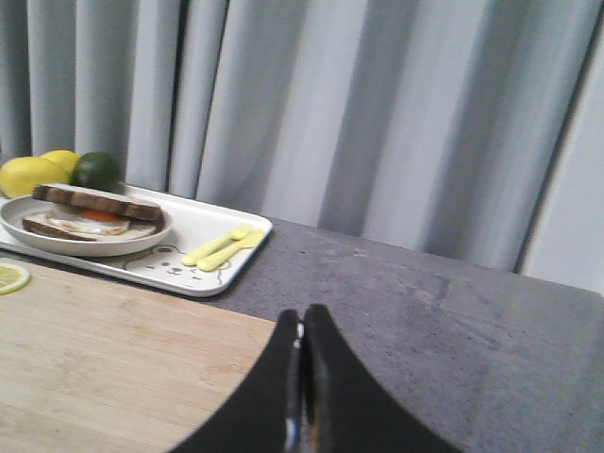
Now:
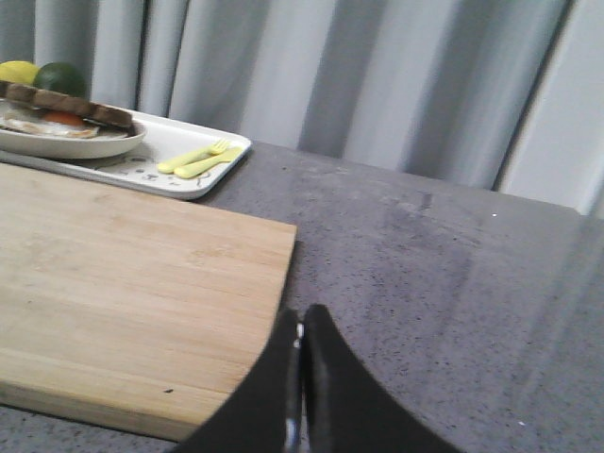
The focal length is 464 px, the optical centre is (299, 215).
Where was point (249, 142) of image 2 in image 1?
[270, 224]
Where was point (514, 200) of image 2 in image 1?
[535, 285]
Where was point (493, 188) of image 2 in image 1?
[513, 270]
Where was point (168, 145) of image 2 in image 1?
[193, 231]
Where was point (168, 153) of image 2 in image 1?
[193, 241]
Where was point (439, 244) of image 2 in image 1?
[452, 345]
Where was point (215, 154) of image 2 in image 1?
[237, 239]
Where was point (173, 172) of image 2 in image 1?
[195, 264]
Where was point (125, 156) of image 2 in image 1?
[152, 247]
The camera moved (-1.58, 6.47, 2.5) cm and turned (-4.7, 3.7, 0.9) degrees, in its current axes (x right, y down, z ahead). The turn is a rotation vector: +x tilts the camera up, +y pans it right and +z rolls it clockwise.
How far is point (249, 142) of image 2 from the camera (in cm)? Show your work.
In image 1: (270, 224)
Lens distortion: small
Without the rotation = (270, 224) rotated by (4.7, -3.7, -0.9) degrees = (240, 187)
Disparity in y = 187 - 142 = 45 px
Pixels from centre = 187 - 215 = -28 px
Depth = (focal length * move down - pixels from centre * move ahead) / disparity = (464 * 6.47 - (-28) * 2.5) / 45 = (3002.08 - (-70)) / 45 = 3072.08 / 45 = 68.3 cm
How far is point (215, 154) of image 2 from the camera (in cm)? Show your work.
In image 1: (237, 239)
Lens distortion: small
Without the rotation = (237, 239) rotated by (4.7, -3.7, -0.9) degrees = (206, 202)
Disparity in y = 202 - 154 = 48 px
Pixels from centre = 202 - 215 = -13 px
Depth = (focal length * move down - pixels from centre * move ahead) / disparity = (464 * 6.47 - (-13) * 2.5) / 48 = (3002.08 - (-32.5)) / 48 = 3034.58 / 48 = 63.2 cm
